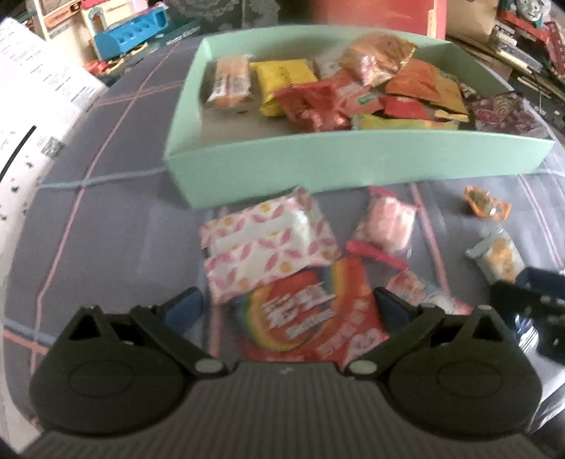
Operator: Find the rainbow candy packet. Give the pixel, then the depth in centimeters.
Robot: column 311, row 318, 13.2 cm
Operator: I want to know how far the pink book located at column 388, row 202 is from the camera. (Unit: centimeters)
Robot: There isn't a pink book in this view.
